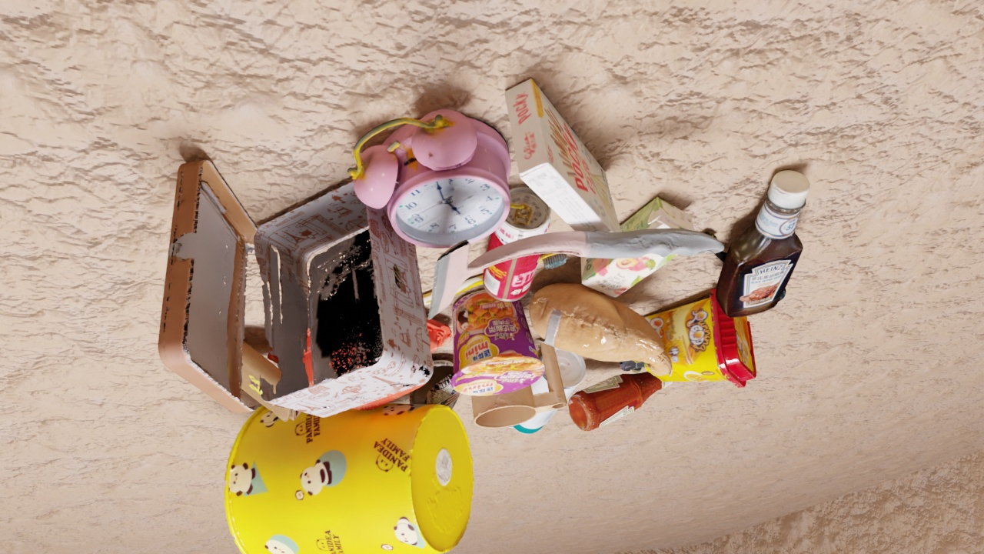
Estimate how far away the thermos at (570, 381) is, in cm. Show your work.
Edges: (576, 354), (521, 433)
Physical span across the view ≈ 14.5 cm
Apparent span = sqrt((576 - 521)^2 + (433 - 354)^2) = 96 px
Focal length ≈ 710 px
Depth = focal length * physical span / apparent span = 710 * 14.5 / 96 = 107.2 cm
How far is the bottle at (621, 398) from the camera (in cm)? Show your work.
Edges: (570, 417), (660, 379)
Physical span across the view ≈ 14.7 cm
Apparent span = sqrt((660 - 570)^2 + (417 - 379)^2) = 98 px
Depth = focal length * physical span / apparent span = 710 * 14.7 / 98 = 106.5 cm
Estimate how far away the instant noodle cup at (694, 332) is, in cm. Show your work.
Edges: (650, 324), (749, 324)
Physical span across the view ≈ 13.2 cm
Apparent span = 749 - 650 = 99 px
Depth = focal length * physical span / apparent span = 710 * 13.2 / 99 = 94.7 cm
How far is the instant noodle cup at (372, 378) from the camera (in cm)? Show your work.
Edges: (281, 408), (446, 326)
Physical span across the view ≈ 22.3 cm
Apparent span = sqrt((446 - 281)^2 + (408 - 326)^2) = 184 px
Depth = focal length * physical span / apparent span = 710 * 22.3 / 184 = 86.0 cm
